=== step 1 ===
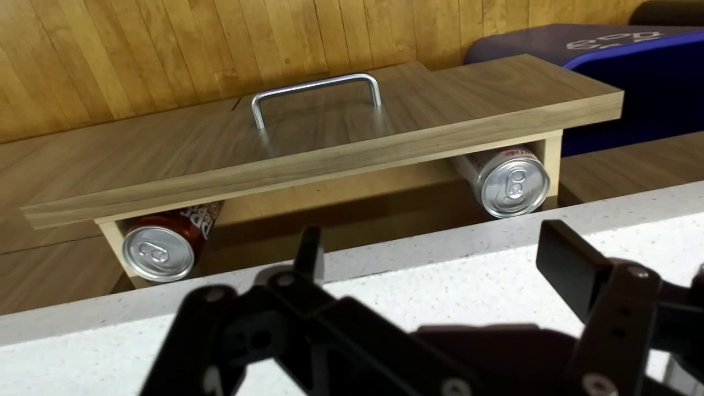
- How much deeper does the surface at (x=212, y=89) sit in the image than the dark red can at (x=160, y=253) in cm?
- 71 centimetres
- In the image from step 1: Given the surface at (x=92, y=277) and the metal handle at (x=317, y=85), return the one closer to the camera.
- the metal handle at (x=317, y=85)
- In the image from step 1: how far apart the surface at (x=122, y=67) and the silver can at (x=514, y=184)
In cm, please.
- 102 centimetres
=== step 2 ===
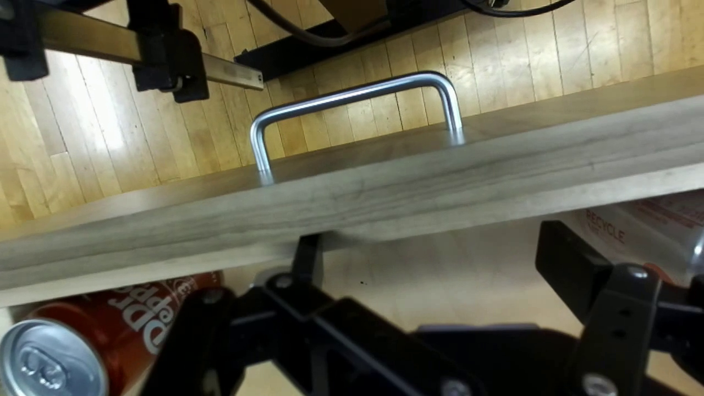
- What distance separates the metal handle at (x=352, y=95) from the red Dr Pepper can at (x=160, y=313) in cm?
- 15 centimetres
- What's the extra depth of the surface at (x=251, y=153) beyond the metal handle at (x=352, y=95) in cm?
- 78 centimetres
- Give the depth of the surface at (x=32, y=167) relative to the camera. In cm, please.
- 110 centimetres
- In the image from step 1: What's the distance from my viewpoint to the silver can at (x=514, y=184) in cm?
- 31 centimetres
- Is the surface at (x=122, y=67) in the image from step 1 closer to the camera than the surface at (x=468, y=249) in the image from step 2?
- no
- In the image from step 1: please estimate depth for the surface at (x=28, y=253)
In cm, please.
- 46 centimetres
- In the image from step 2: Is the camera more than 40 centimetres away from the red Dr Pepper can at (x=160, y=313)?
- no
